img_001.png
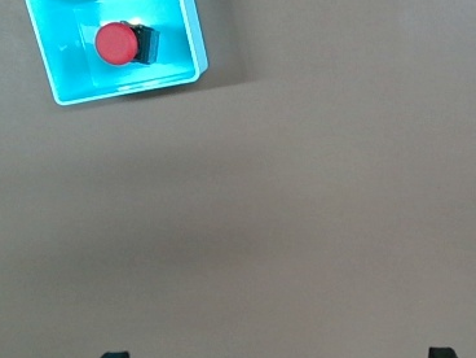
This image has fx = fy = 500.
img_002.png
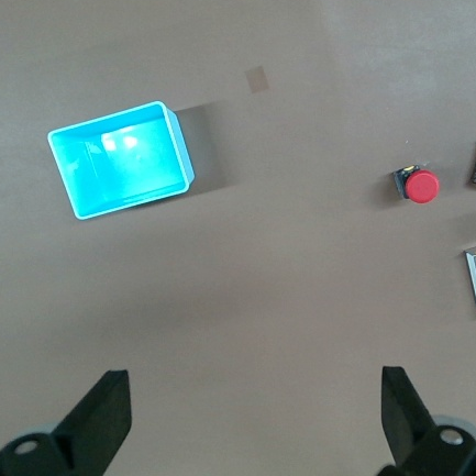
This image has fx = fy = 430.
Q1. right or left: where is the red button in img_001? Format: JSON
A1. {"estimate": "left"}

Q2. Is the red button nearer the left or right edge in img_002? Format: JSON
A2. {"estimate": "right"}

